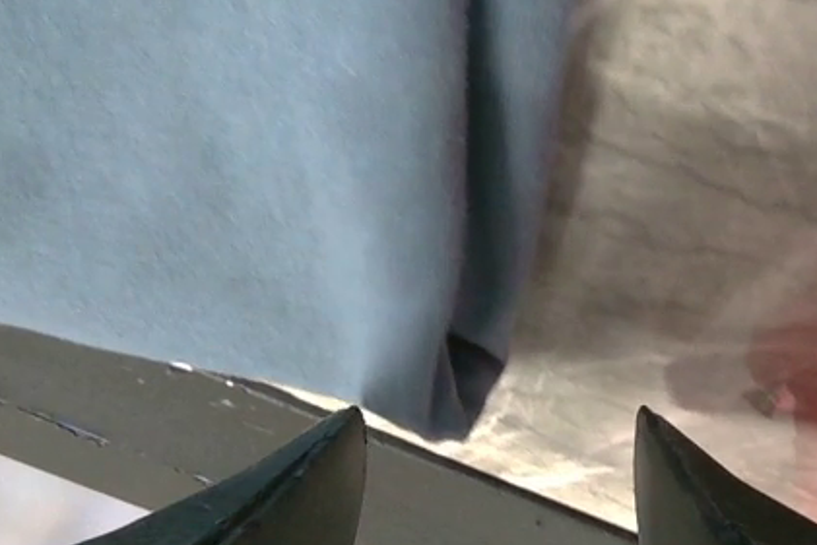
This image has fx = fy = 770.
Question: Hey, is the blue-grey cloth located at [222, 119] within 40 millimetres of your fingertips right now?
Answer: No

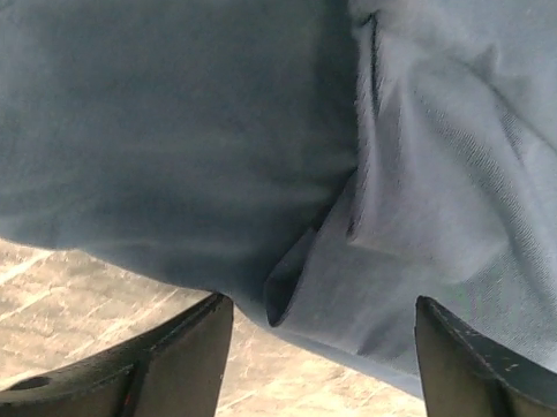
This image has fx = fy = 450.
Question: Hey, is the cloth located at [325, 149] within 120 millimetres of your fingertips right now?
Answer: Yes

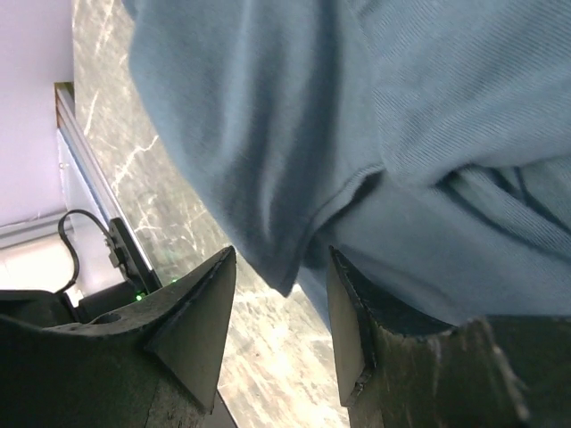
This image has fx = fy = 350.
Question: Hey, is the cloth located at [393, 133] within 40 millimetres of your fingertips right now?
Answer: No

